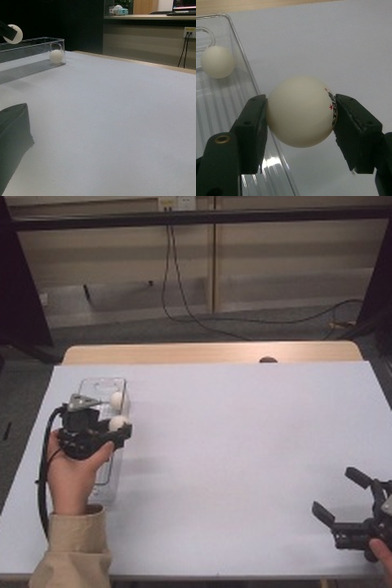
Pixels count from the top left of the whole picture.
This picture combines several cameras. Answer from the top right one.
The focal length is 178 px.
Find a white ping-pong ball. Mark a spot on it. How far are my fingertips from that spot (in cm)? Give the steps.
Where the fingertips would meet: at (298, 109), depth ≈ 11.4 cm
White ping-pong ball: at (300, 111), depth ≈ 7.1 cm
Ahead = object depth − fingertip depth = 7.1 − 11.4 = -4.3 cm
Right of the fingertips ≈ -0.3 cm
Down from the fingertips ≈ -0.2 cm
Total distance = √(ahead² + right² + down²) = √((-4.3)² + (-0.3)² + (-0.2)²) = 4.3 cm
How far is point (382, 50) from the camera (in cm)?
31.0
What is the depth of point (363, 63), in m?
0.287
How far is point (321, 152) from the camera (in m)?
0.199
